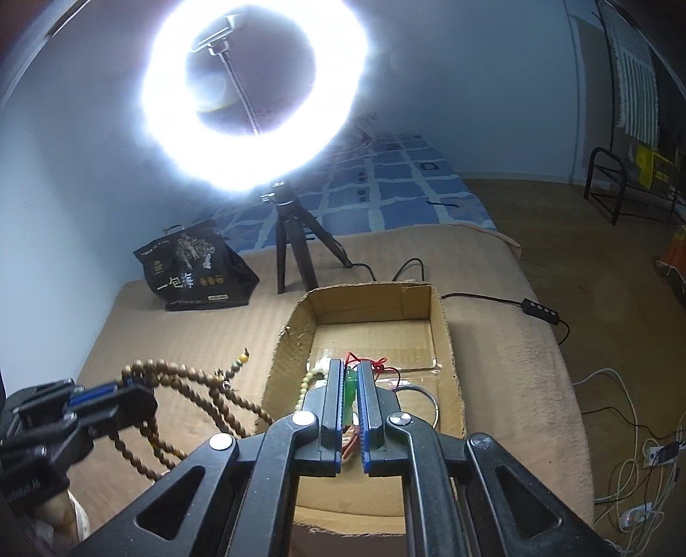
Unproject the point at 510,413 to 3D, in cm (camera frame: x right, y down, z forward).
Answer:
(18.0, 12.6, 22.7)

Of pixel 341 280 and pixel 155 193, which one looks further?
pixel 155 193

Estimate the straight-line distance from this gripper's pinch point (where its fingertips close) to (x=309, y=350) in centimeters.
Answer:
21.4

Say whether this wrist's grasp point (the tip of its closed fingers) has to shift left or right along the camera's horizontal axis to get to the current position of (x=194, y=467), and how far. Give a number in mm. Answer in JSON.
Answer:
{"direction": "left", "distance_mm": 43}

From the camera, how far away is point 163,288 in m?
0.455

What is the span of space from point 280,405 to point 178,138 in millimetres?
343

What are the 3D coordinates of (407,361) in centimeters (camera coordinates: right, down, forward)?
(7.4, 7.5, 29.8)

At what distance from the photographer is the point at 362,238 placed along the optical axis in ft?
1.693

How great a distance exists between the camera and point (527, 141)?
1158 mm

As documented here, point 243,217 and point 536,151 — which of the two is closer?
point 243,217

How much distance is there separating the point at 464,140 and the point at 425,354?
5.021 ft

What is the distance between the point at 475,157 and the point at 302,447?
69.38 inches

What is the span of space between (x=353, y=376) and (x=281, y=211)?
263 millimetres

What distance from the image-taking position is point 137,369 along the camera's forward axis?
0.100 metres

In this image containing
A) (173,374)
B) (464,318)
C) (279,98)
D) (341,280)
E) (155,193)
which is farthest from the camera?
(155,193)

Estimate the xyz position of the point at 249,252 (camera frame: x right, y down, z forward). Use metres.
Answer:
(-0.228, -0.108, 0.597)

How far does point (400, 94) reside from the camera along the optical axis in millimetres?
1116

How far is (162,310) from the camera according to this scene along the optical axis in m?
0.495

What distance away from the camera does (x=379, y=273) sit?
0.431 meters

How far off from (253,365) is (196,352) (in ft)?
0.410

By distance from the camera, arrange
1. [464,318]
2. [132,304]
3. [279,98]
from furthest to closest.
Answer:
[132,304] > [464,318] > [279,98]

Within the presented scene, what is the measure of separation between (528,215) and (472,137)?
0.594m

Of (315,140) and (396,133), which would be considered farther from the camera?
(396,133)

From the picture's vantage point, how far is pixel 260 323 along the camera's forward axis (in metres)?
0.406

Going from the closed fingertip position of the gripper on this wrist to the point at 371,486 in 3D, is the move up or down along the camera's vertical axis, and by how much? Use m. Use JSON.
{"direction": "down", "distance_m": 0.144}

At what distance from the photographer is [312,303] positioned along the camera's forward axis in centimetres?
34.5

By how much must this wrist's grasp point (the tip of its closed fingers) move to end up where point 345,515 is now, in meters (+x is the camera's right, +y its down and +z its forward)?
(-0.001, 0.167, 0.056)
